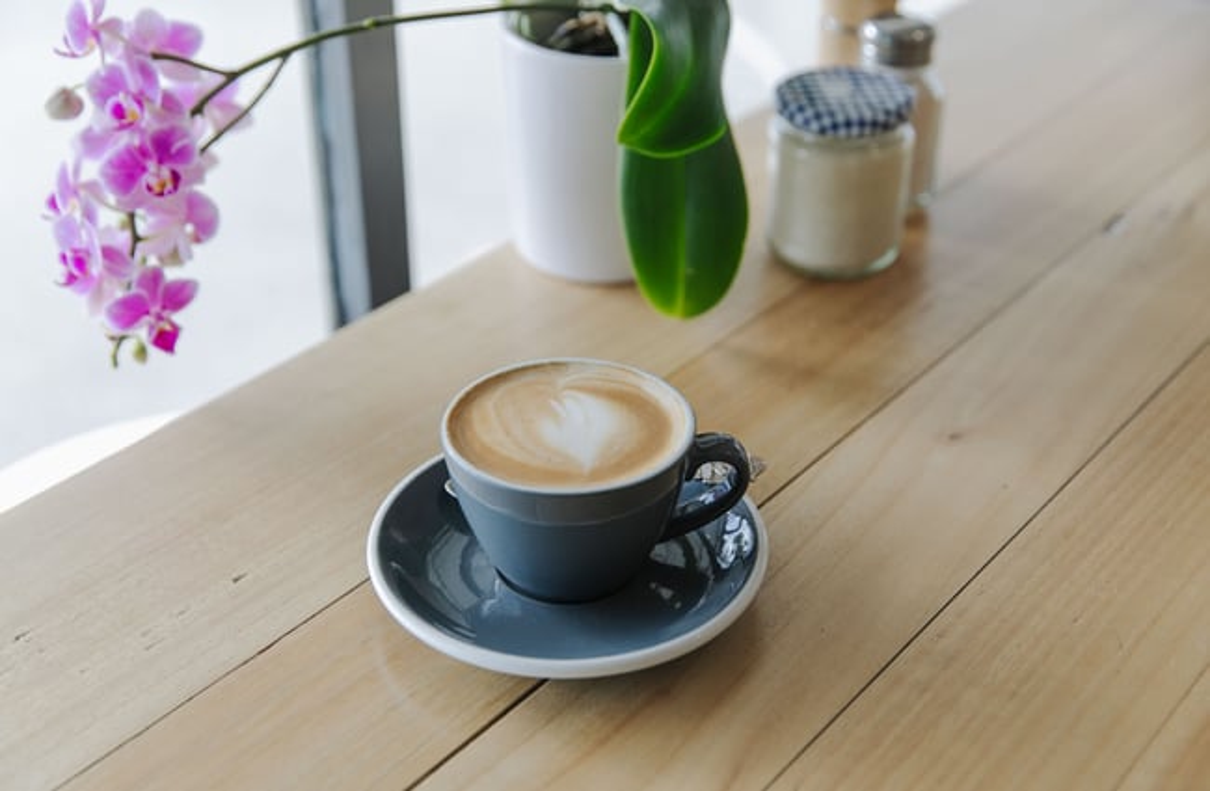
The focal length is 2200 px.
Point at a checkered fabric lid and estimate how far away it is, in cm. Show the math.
Pixel: (844, 101)
Endpoints: (777, 101), (914, 101)
Size in pixels = 914 - 777 = 137 px
Real size: about 6.9 cm
Depth = focal length * real size / size in pixels = 2200 * 6.9 / 137 = 110.8 cm
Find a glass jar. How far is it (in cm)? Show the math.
Pixel: (840, 170)
Endpoints: (831, 278), (847, 67)
Size in pixels = sqrt((847 - 831)^2 + (278 - 67)^2) = 212 px
Real size: about 10.6 cm
Depth = focal length * real size / size in pixels = 2200 * 10.6 / 212 = 110.0 cm
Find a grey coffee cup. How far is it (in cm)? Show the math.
Pixel: (594, 512)
Endpoints: (471, 527), (747, 475)
Size in pixels = sqrt((747 - 471)^2 + (527 - 475)^2) = 281 px
Real size: about 10.9 cm
Depth = focal length * real size / size in pixels = 2200 * 10.9 / 281 = 85.3 cm
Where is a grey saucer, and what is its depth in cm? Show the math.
Pixel: (538, 630)
Endpoints: (371, 577), (747, 603)
Size in pixels = sqrt((747 - 371)^2 + (603 - 577)^2) = 377 px
Real size: about 15.1 cm
Depth = focal length * real size / size in pixels = 2200 * 15.1 / 377 = 88.1 cm
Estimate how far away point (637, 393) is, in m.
0.896
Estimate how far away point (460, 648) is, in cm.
84.8
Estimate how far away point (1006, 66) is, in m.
1.378
